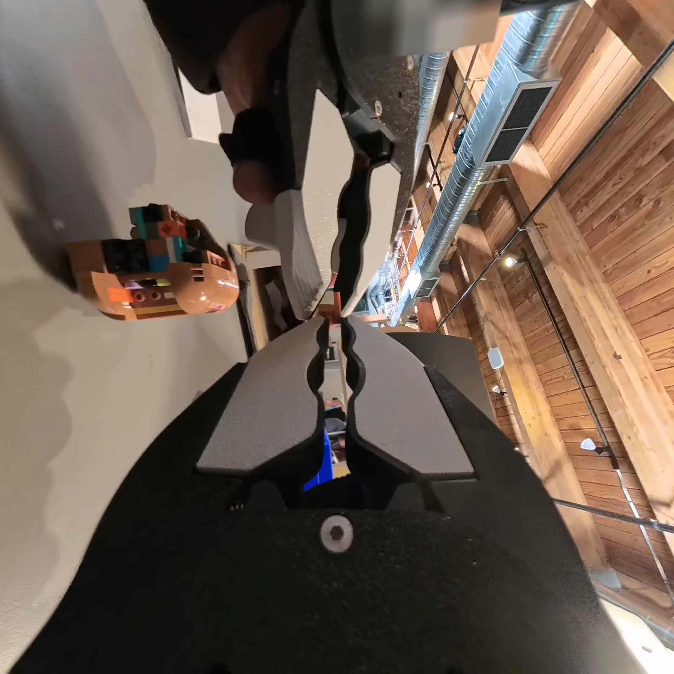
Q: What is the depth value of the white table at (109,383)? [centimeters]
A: About 15.4 centimeters from the camera.
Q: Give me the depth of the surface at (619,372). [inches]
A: About 86.3 inches.
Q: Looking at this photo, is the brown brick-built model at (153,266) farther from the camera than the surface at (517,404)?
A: no
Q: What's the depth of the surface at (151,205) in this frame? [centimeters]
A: About 14.0 centimeters from the camera.
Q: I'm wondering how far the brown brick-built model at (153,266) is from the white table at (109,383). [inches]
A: Roughly 2.8 inches in a straight line.
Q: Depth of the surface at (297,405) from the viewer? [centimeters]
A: 8.0 centimeters, roughly.
